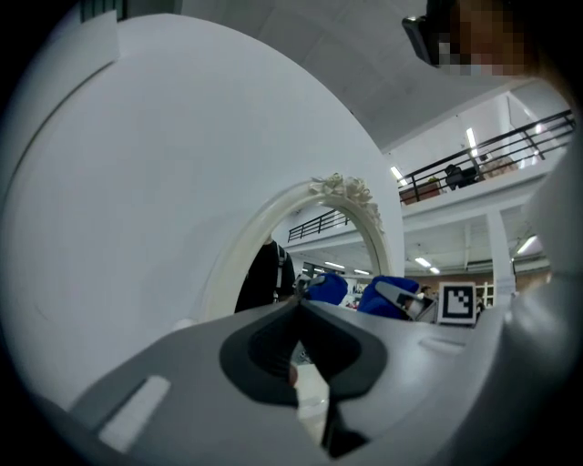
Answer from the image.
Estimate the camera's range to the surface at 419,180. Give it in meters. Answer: The camera is 2.232 m from the surface at 419,180.
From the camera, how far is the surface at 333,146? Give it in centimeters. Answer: Close to 41.2 cm.
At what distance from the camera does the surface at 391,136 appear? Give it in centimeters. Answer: 277.2 cm, roughly.
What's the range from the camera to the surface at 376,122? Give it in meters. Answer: Roughly 2.824 m.
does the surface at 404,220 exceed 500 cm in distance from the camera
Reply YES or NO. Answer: NO.
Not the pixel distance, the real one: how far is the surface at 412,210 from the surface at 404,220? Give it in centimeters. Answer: Roughly 24.4 cm.
